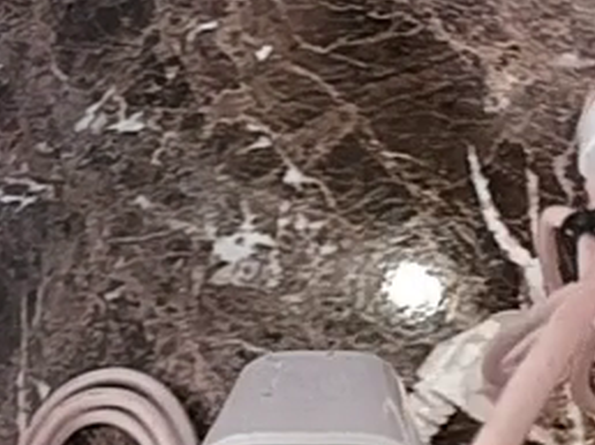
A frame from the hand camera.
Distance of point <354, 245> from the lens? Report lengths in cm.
Somewhere near 27 cm.
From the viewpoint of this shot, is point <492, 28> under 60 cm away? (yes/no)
Yes
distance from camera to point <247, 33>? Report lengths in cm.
33 cm, roughly.
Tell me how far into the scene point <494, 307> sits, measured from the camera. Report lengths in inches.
It's roughly 10 in from the lens.
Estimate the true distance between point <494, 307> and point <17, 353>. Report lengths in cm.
approx 22 cm
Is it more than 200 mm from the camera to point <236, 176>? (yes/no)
Yes
